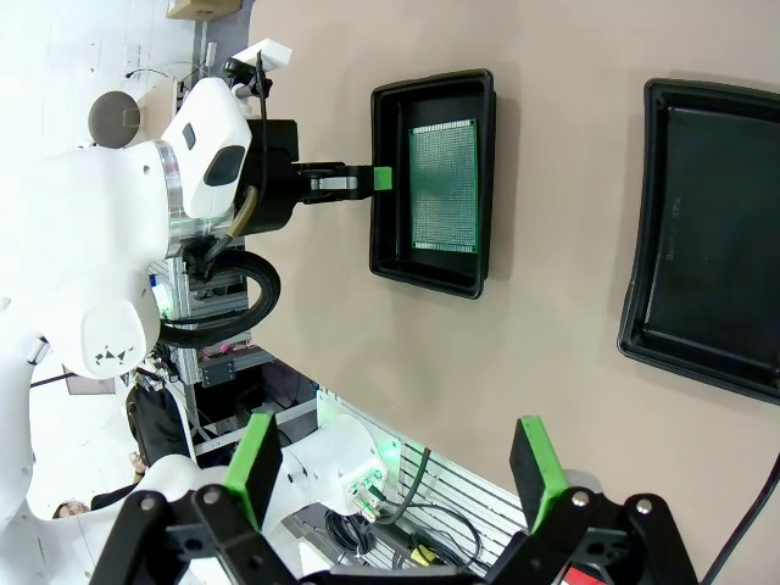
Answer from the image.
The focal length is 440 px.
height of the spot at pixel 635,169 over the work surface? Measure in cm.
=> 0.0
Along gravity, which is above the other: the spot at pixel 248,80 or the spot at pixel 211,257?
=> spot at pixel 211,257
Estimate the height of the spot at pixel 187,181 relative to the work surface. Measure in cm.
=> 23.3
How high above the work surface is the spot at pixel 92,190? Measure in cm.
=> 29.4
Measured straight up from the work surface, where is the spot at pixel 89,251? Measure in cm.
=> 29.9
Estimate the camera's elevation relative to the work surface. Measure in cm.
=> 32.6
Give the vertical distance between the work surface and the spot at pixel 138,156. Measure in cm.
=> 26.1
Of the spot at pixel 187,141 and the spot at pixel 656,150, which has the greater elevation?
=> spot at pixel 187,141
